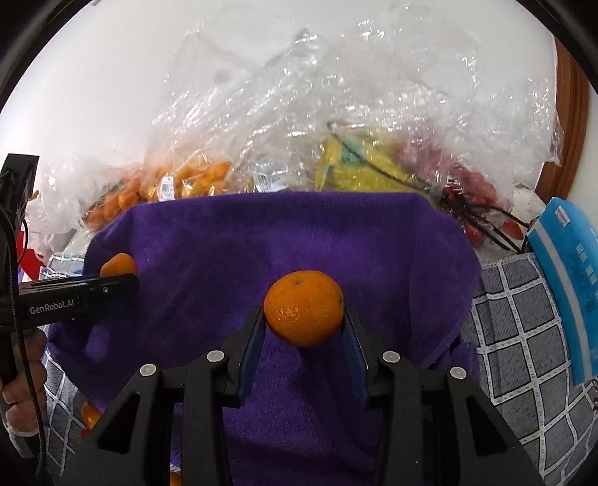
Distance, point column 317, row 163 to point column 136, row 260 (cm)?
22.3 cm
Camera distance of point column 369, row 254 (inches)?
6.9 in
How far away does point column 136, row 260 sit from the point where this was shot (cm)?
21.0 cm
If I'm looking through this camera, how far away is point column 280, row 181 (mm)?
218 mm
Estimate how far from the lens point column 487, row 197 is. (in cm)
17.3 cm
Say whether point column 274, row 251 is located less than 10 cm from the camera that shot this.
no
